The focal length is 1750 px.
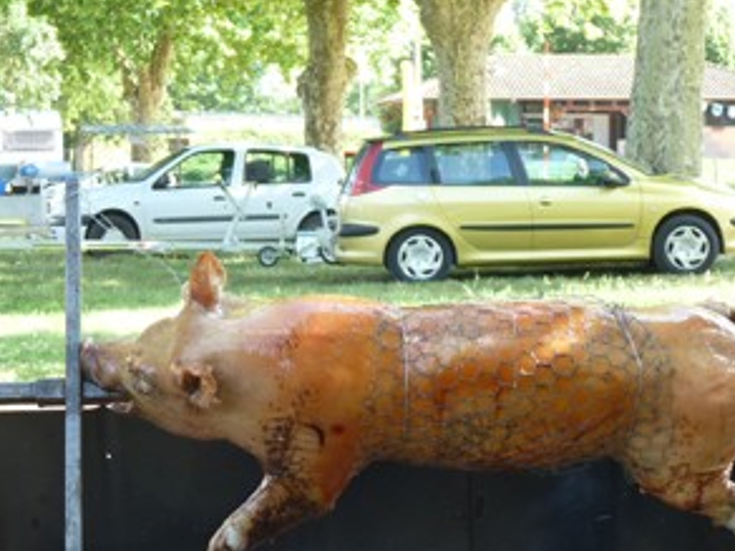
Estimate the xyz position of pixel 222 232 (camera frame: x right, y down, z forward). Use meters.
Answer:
(-1.98, -0.58, 24.20)

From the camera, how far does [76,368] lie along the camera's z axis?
3734 mm

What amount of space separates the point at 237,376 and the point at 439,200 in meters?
15.3

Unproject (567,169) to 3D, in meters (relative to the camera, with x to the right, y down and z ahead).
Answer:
(2.22, -1.17, 19.38)

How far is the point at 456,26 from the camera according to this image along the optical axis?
22812mm

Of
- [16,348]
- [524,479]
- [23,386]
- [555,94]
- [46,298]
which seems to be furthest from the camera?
[555,94]

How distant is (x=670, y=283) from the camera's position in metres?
17.3

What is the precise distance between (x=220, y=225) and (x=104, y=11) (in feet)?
21.7

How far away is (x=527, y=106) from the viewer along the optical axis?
228 feet

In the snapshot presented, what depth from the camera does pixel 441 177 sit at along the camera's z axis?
1932cm

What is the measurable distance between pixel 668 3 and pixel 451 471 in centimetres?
1398

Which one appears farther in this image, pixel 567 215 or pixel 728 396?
pixel 567 215

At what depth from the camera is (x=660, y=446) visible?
12.9 ft

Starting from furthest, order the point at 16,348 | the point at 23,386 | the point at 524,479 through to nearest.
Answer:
1. the point at 16,348
2. the point at 524,479
3. the point at 23,386

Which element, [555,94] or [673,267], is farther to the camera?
[555,94]

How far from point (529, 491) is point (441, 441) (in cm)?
91

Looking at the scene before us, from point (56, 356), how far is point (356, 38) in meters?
31.1

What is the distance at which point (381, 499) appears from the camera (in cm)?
471

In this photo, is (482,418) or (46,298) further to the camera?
(46,298)

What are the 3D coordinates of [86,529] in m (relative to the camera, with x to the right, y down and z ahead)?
(-0.73, 0.66, 4.57)

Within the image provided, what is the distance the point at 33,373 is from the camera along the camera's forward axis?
32.5 feet

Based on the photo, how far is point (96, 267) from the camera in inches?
894

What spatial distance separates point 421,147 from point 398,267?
143cm
